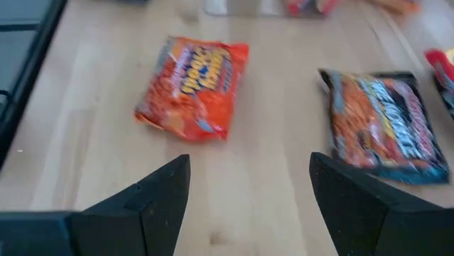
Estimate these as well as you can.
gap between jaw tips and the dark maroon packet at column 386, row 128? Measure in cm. roughly 21.0 cm
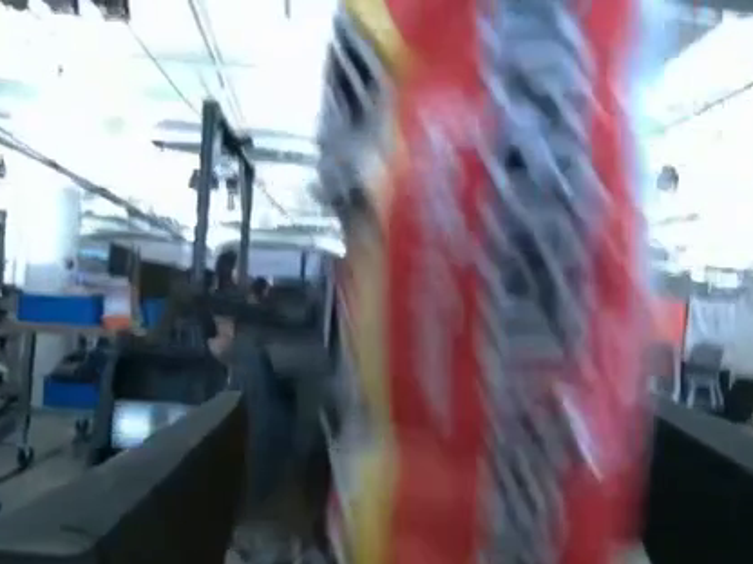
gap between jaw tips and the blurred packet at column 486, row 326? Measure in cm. roughly 3.9 cm
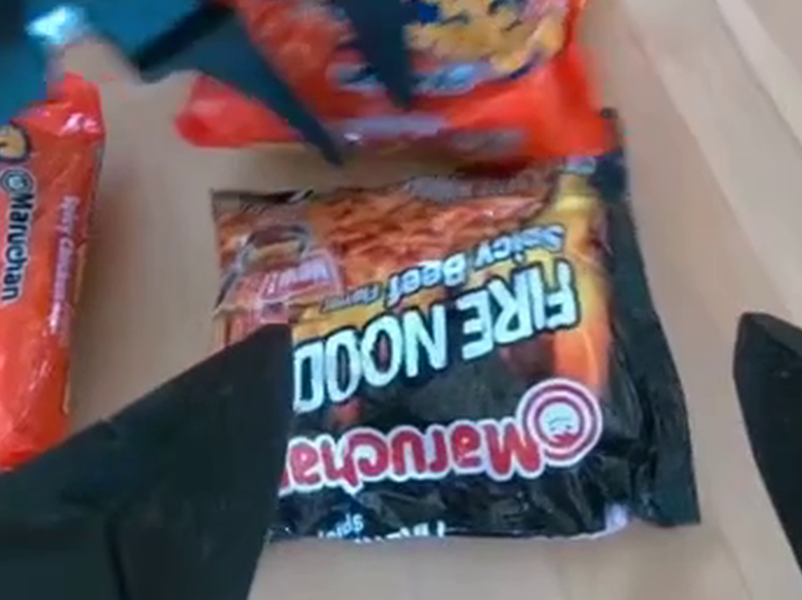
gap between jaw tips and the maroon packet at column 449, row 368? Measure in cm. roughly 9.5 cm
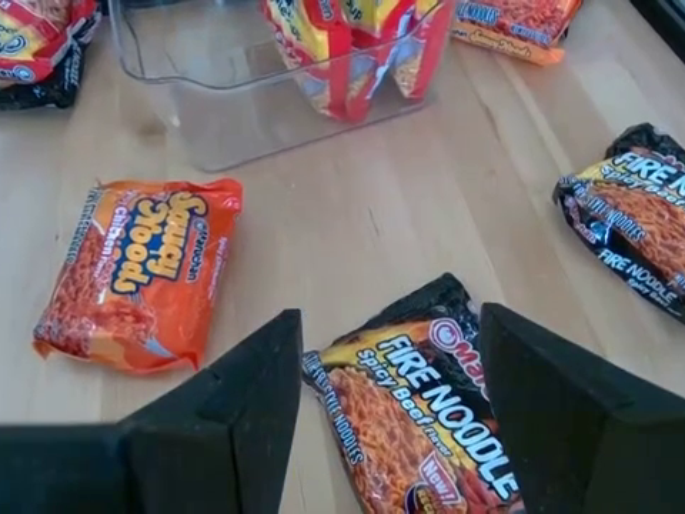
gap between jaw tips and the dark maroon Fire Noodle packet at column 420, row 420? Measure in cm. roughly 16.1 cm
